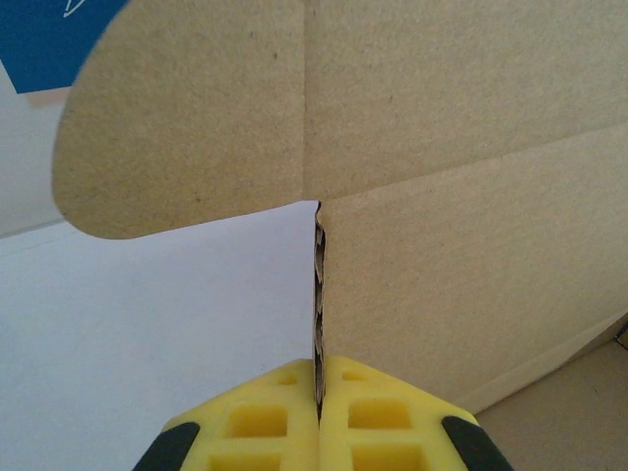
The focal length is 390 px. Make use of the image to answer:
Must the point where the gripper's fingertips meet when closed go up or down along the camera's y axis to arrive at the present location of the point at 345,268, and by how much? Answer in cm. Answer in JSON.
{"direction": "up", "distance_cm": 2.6}

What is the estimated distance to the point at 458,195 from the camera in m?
0.10

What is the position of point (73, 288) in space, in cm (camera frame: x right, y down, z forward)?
(-21.7, 4.9, 34.4)

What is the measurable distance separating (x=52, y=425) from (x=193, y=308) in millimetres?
122

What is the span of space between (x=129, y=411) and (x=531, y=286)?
0.850 feet

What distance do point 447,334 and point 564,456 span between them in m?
0.17

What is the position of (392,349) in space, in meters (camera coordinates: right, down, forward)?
(0.028, 0.041, 0.138)

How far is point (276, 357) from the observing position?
29.4 cm

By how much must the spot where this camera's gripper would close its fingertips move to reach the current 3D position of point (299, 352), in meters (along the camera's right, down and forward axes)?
(-0.013, 0.056, 0.205)

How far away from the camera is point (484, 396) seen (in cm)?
23.8

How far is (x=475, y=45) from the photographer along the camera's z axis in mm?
77

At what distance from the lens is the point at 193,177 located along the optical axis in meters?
0.07

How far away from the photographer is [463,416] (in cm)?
6.4

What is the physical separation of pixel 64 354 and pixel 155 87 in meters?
0.31

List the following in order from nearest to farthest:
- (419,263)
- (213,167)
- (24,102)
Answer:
(213,167) → (419,263) → (24,102)

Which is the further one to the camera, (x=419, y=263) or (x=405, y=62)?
(x=419, y=263)

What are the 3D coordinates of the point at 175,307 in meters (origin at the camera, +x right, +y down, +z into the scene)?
(-0.120, 0.062, 0.330)

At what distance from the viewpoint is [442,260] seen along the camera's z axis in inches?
4.69

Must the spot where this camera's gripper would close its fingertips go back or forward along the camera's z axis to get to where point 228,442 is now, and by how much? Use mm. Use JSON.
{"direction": "back", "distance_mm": 35}

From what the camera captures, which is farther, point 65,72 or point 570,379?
point 65,72

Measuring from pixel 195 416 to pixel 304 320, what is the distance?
10.24 inches

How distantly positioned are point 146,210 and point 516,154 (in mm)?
96

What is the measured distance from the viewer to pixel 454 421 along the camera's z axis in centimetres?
6.2

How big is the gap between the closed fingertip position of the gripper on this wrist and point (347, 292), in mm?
24

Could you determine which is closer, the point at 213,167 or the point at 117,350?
the point at 213,167

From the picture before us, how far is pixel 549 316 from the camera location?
0.665 ft

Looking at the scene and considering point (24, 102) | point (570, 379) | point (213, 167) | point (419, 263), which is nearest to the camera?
point (213, 167)
